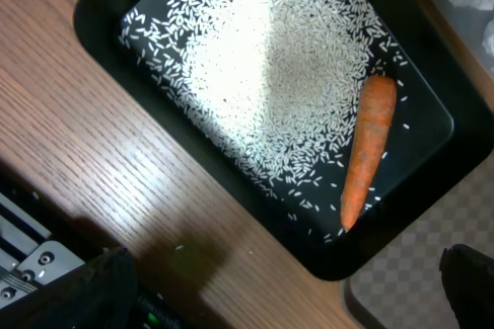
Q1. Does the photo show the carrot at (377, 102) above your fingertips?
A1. yes

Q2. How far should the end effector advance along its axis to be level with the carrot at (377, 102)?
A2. about 167mm

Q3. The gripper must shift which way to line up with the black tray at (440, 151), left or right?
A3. right

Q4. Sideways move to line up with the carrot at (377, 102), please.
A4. 69mm right

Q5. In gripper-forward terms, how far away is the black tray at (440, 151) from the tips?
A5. about 189mm

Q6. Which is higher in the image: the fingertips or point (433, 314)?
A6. the fingertips

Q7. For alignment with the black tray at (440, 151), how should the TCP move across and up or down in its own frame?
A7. 137mm right and 59mm down

